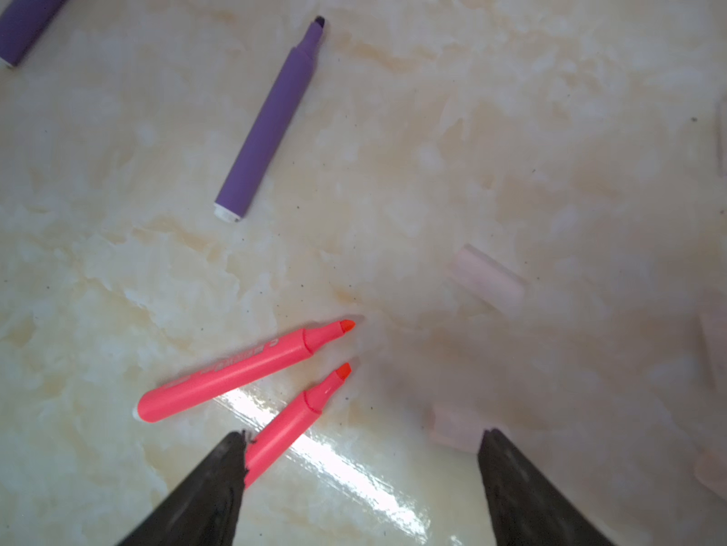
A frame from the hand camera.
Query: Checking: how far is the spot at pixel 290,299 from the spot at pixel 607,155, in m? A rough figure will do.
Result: 0.18 m
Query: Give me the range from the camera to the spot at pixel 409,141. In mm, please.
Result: 173 mm
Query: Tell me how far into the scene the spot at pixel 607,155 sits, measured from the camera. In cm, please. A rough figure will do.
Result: 16 cm
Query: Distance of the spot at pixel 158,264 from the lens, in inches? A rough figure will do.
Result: 7 in
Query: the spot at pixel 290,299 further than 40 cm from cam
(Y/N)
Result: N
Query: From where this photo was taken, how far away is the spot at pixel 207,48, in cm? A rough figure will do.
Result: 19 cm
